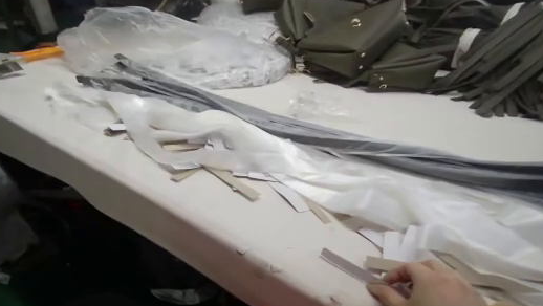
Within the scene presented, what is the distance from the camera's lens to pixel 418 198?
1.709 feet

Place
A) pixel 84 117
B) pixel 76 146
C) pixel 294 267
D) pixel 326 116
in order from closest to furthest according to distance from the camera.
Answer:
pixel 294 267
pixel 76 146
pixel 84 117
pixel 326 116

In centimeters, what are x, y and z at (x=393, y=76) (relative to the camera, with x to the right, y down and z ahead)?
(29.2, -24.0, 91.1)

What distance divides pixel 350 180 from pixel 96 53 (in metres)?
0.721

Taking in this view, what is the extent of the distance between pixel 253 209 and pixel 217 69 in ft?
1.780

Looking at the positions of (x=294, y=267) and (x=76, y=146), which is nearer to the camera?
(x=294, y=267)

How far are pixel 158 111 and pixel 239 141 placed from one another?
0.186 meters

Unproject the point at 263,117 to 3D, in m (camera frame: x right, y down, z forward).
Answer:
(-0.020, -0.090, 0.688)

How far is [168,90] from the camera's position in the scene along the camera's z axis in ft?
2.470

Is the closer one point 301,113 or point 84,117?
point 84,117

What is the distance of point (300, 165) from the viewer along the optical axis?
1.798ft

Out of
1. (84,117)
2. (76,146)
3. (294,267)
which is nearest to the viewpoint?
(294,267)

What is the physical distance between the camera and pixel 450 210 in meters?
0.511

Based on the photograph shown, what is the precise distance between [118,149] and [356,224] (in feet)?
1.401

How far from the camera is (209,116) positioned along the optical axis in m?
0.617

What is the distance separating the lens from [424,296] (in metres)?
0.305

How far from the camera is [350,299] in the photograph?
0.356m

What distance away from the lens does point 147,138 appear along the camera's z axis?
575mm

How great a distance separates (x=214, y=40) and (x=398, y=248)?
73.7 cm

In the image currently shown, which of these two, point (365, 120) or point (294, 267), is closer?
point (294, 267)

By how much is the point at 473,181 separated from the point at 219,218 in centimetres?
43.5

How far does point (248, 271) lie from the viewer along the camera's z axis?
1.323 ft

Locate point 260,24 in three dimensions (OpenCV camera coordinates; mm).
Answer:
(-41, -490, 1070)
